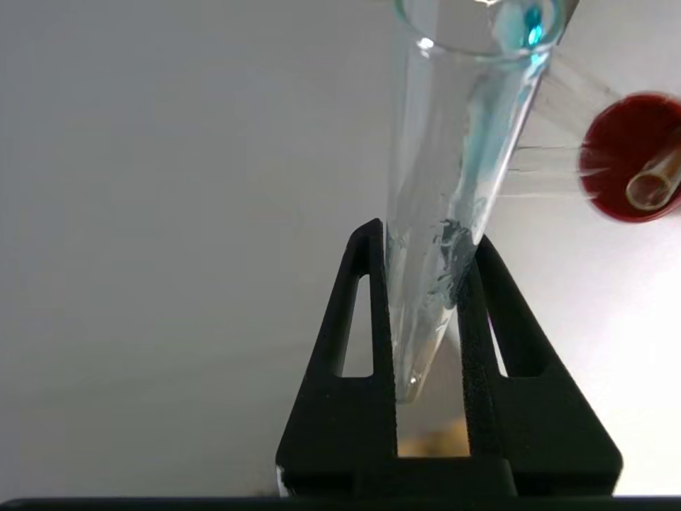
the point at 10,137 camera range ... 13 inches.
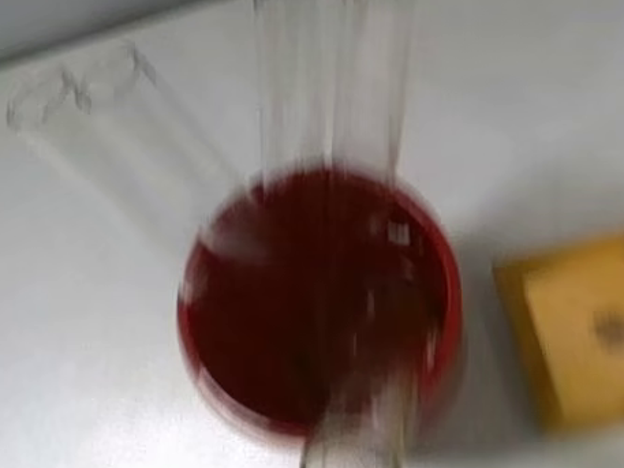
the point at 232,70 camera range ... 15 inches.
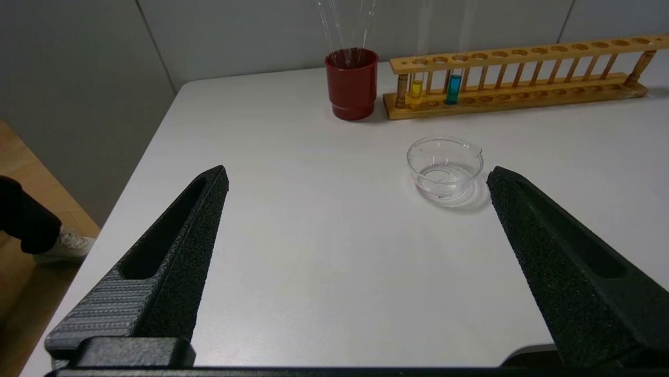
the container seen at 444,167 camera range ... 17 inches.
